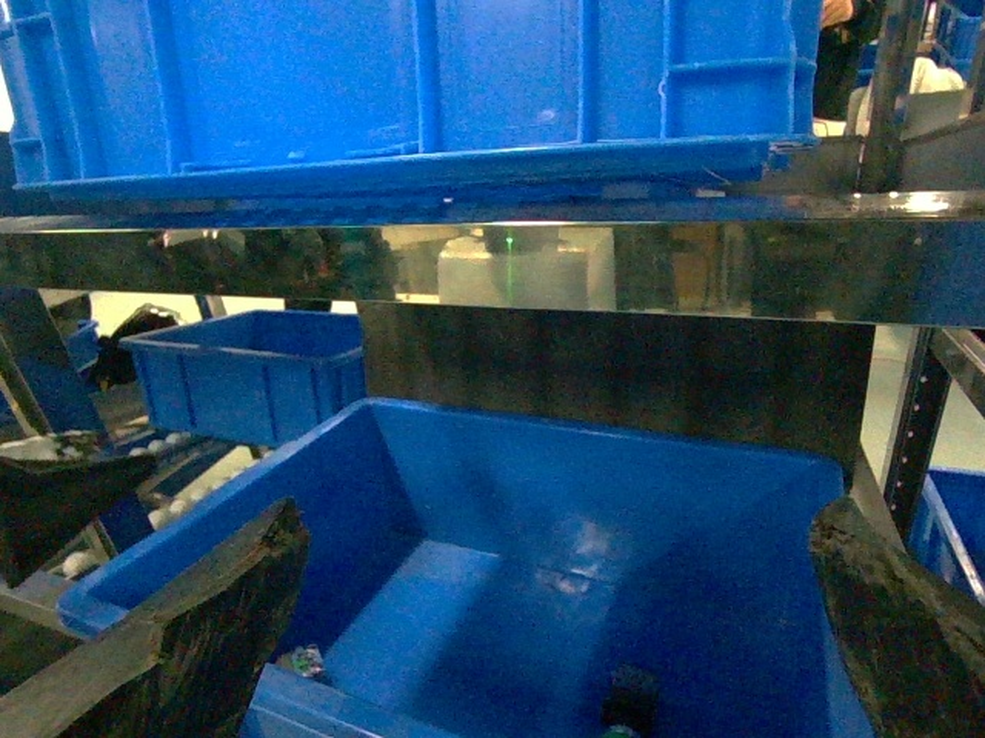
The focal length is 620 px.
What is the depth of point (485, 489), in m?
0.64
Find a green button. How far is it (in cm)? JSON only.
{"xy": [628, 695], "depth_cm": 45.5}
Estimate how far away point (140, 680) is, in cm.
6.5
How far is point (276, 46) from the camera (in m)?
0.27
